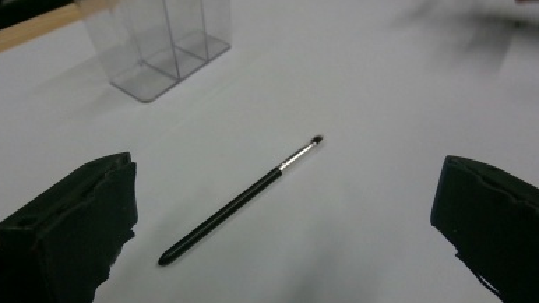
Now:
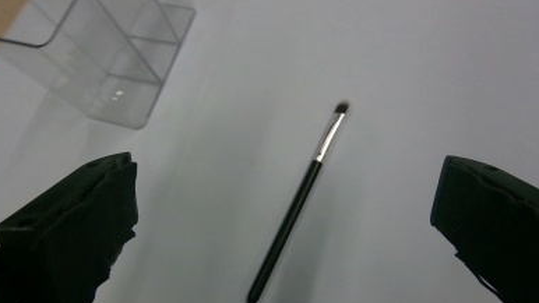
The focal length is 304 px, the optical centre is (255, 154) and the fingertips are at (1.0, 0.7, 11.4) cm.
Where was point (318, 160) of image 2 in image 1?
[279, 169]
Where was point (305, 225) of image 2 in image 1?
[248, 214]
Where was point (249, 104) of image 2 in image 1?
[241, 115]
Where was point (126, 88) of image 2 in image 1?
[151, 74]
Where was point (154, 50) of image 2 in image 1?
[186, 59]
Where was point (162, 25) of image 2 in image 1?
[201, 47]
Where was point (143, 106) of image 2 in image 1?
[156, 89]
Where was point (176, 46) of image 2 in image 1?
[204, 62]
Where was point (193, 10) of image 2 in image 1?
[229, 45]
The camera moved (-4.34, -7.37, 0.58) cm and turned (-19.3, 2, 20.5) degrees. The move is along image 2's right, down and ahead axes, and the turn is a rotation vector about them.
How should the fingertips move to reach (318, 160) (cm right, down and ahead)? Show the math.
Match in image 1: (279, 169)
Lens distortion: small
With the camera's turn undone = (279, 169) rotated by (19.3, -2, -20.5) degrees = (254, 58)
Parallax in y = 58 - 160 = -102 px
Pixels from centre = 58 - 154 = -96 px
Depth = (focal length × move down - pixels from centre × move ahead) / parallax = (304 × (-7.37) - (-96) × 0.58) / (-102) = (-2240.48 - (-55.68)) / (-102) = -2184.8 / (-102) = 21.4 cm
Right of the camera = (x - centre x) × depth / focal length = (318 - 255) × 21.4 / 304 = 4.4 cm
Down from the camera = (y - centre y) × depth / focal length = (160 - 154) × 21.4 / 304 = 0.4 cm
Offset = (right, down, depth) - fingertips = (4.4, 0.4, 21.4) - (1.0, 0.7, 11.4) = (3.4, -0.3, 10.0) cm
Is that point where the fingertips would close? no
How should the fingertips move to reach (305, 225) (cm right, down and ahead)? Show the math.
Match in image 1: (248, 214)
Lens distortion: small
With the camera's turn undone = (248, 214) rotated by (19.3, -2, -20.5) degrees = (241, 113)
Parallax in y = 113 - 225 = -112 px
Pixels from centre = 113 - 154 = -41 px
Depth = (focal length × move down - pixels from centre × move ahead) / parallax = (304 × (-7.37) - (-41) × 0.58) / (-112) = (-2240.48 - (-23.78)) / (-112) = -2216.7 / (-112) = 19.8 cm
Right of the camera = (x - centre x) × depth / focal length = (305 - 255) × 19.8 / 304 = 3.3 cm
Down from the camera = (y - centre y) × depth / focal length = (225 - 154) × 19.8 / 304 = 4.6 cm
Offset = (right, down, depth) - fingertips = (3.3, 4.6, 19.8) - (1.0, 0.7, 11.4) = (2.3, 3.9, 8.4) cm
Is that point where the fingertips would close? no
